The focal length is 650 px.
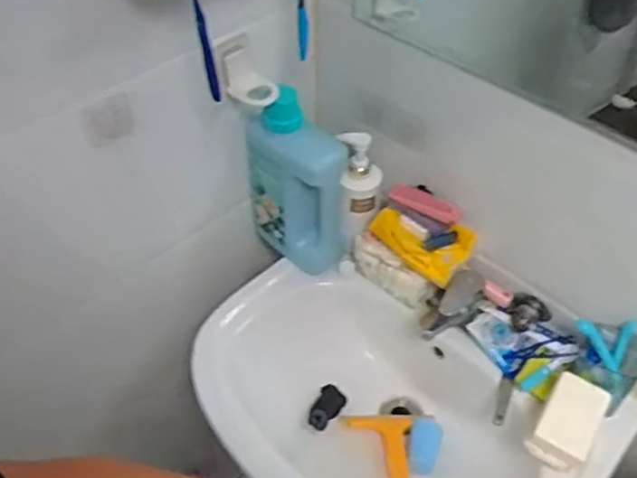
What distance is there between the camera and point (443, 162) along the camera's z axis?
0.946 metres

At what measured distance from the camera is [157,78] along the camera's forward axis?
852 millimetres

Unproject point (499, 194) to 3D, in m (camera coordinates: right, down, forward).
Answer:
(0.262, -0.064, 0.929)

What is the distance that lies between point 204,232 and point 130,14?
386mm

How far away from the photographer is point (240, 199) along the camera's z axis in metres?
1.070

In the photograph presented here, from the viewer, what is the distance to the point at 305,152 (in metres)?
0.937

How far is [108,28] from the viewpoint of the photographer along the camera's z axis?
0.799m

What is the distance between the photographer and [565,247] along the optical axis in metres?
0.909

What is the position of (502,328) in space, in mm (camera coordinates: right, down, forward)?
(272, 132, 959)

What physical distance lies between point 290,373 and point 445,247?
0.308 m

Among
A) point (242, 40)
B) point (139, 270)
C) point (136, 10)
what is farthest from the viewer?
point (139, 270)

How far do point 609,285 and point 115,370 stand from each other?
2.536ft

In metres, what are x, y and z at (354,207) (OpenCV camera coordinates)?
(0.056, -0.050, 1.015)

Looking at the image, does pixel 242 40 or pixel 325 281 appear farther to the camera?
pixel 325 281

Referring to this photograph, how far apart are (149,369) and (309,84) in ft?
1.776

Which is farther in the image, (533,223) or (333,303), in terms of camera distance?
(333,303)

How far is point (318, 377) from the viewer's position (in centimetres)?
102.7

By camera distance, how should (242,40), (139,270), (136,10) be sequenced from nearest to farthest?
(136,10) → (242,40) → (139,270)

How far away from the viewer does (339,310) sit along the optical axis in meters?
1.050

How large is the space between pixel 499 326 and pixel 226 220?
0.463 m

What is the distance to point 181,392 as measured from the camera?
3.732 feet

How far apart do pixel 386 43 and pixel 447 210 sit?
0.868 ft

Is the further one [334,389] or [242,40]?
[334,389]
